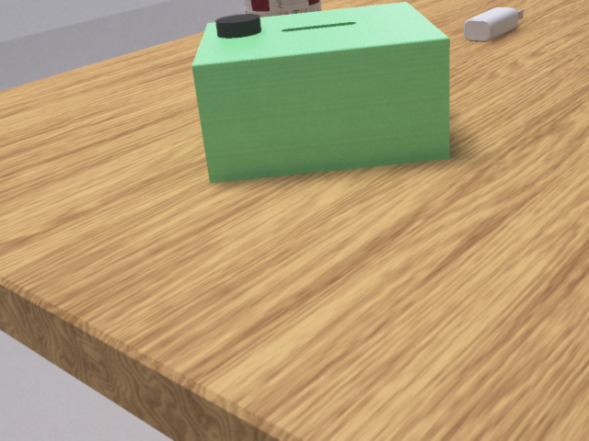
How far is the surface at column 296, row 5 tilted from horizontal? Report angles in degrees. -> Roughly 87°.
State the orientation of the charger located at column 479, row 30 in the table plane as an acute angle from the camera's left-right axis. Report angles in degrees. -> Roughly 51°.
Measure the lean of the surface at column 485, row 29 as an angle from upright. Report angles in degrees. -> Roughly 0°.
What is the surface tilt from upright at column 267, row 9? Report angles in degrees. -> Roughly 3°.
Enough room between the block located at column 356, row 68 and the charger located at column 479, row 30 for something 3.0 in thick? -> Yes.
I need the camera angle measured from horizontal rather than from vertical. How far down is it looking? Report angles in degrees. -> Roughly 26°.
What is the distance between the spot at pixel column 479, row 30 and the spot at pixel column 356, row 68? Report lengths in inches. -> Roughly 10.1 in.
